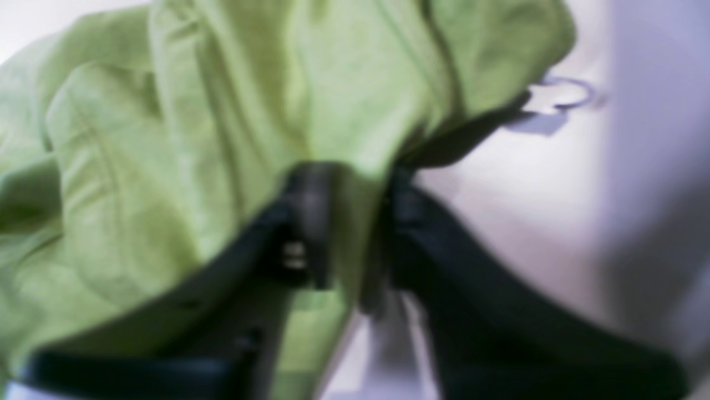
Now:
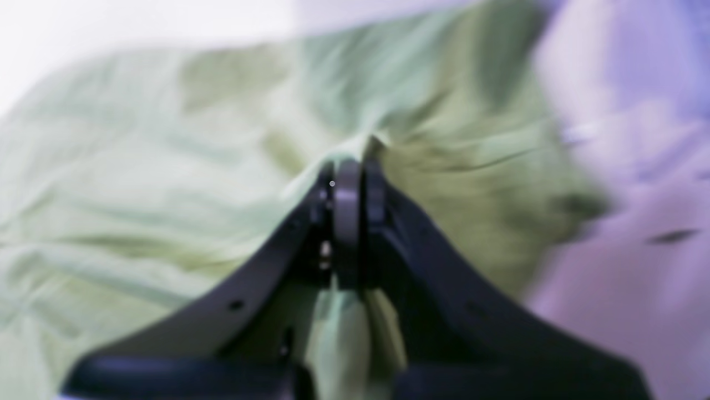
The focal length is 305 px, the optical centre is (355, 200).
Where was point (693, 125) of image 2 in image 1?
out of view
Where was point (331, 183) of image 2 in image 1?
on the gripper
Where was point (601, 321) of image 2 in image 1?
out of view
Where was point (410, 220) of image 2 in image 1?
on the gripper
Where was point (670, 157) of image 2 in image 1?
out of view
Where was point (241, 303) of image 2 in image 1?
on the gripper
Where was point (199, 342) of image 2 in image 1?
on the gripper
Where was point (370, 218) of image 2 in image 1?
on the gripper
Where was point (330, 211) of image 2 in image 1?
on the gripper
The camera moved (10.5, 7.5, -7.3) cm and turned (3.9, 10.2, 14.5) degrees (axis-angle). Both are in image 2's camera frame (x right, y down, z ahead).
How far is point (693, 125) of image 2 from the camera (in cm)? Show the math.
Match in image 1: out of view, so can't triangulate
Depth by eye ~ 18.6 cm
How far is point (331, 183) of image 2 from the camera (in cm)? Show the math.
Match in image 1: it moves with the camera, so can't triangulate
Depth by eye ~ 10.1 cm
